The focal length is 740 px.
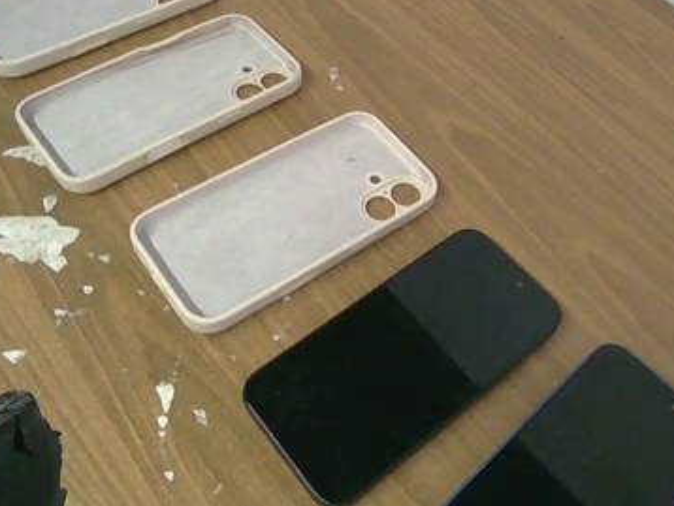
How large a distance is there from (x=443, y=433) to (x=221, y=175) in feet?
0.568

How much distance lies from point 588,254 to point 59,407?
0.265m

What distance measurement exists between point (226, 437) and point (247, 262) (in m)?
0.086

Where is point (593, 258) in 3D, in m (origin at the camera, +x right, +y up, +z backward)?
(0.137, -0.003, -0.385)

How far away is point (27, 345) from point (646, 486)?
27.9cm

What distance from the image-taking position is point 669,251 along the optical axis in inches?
15.34

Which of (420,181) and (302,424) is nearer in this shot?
(302,424)

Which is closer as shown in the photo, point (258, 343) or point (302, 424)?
point (302, 424)

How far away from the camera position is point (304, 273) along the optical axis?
363mm

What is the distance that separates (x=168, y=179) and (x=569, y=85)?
25.5 cm

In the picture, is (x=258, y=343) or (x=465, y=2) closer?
(x=258, y=343)

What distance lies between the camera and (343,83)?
0.449 meters

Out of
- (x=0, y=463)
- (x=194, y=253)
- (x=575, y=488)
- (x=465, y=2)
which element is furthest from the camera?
(x=465, y=2)

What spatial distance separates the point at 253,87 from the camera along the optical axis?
44.0 cm

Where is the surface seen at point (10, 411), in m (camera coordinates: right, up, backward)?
(-0.037, -0.018, -0.090)

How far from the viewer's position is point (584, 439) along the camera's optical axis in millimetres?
325

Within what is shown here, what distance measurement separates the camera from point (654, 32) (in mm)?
491

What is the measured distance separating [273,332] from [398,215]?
3.47 inches

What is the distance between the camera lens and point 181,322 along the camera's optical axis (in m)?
0.356

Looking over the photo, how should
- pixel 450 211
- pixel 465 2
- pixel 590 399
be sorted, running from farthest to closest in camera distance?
1. pixel 465 2
2. pixel 450 211
3. pixel 590 399

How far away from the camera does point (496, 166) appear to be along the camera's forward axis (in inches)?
16.44

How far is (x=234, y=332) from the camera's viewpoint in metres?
0.355

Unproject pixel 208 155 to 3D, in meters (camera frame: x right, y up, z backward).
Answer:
(-0.071, 0.055, -0.413)
